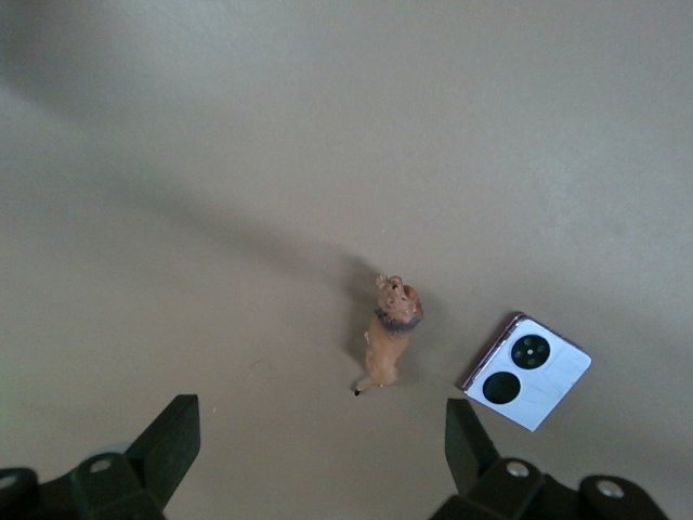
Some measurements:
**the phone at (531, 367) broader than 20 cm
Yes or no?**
No

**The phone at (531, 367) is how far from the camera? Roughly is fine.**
It's roughly 35 cm from the lens.

